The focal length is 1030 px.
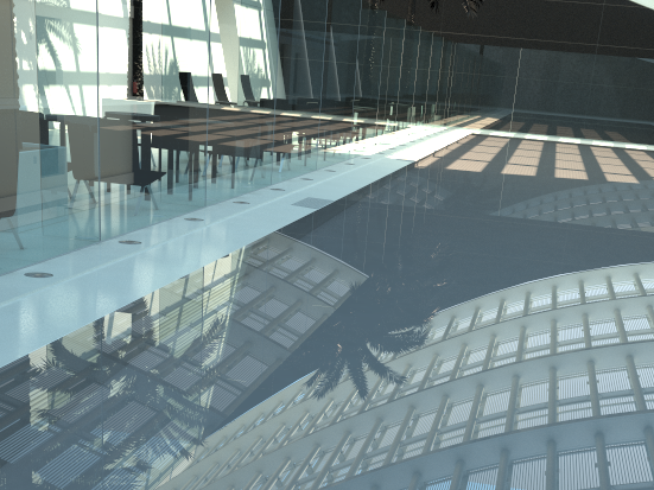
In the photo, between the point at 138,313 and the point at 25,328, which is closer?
the point at 25,328

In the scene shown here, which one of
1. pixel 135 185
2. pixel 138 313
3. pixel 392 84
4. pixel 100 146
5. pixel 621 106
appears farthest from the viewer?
pixel 621 106

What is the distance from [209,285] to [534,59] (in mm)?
30706

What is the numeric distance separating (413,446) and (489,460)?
13.7 inches

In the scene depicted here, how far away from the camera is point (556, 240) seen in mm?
11801

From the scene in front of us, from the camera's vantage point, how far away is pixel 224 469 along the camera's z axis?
413cm

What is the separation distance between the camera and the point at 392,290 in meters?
8.20

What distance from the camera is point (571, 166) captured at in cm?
2392

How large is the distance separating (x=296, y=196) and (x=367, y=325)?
692 cm

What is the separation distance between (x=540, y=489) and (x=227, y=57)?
8.71 metres

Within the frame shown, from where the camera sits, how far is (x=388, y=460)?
14.3 feet

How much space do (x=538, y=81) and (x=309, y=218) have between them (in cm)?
2653

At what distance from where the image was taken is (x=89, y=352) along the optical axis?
5.72 meters

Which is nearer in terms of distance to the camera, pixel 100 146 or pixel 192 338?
pixel 192 338

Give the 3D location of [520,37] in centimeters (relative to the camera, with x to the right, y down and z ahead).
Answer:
(661, -682, 3815)

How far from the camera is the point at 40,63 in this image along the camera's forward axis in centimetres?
782

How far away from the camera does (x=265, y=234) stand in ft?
34.4

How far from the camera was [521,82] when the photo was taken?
122ft

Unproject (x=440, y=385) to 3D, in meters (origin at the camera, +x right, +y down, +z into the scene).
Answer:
(0.62, 0.74, 5.62)

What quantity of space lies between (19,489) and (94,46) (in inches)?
217

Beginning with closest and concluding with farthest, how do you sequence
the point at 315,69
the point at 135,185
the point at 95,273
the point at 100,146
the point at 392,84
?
the point at 95,273 → the point at 100,146 → the point at 135,185 → the point at 315,69 → the point at 392,84

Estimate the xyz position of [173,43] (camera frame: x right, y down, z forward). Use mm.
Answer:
(-1420, -1802, 10454)

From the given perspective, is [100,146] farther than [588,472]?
Yes
